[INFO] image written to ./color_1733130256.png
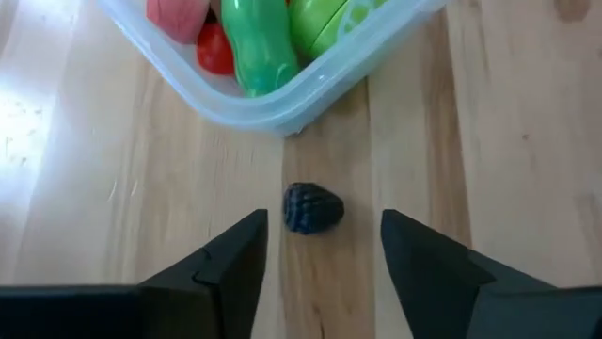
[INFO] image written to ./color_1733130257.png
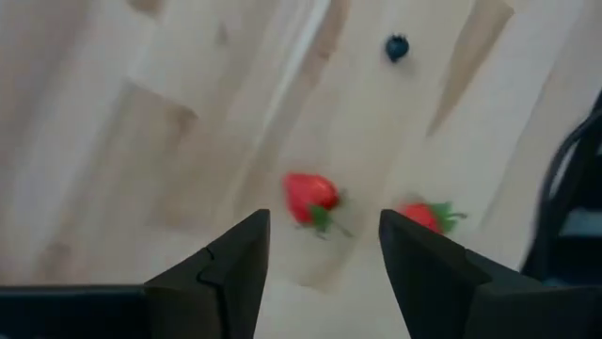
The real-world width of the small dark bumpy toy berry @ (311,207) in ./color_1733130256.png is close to 0.027 m.
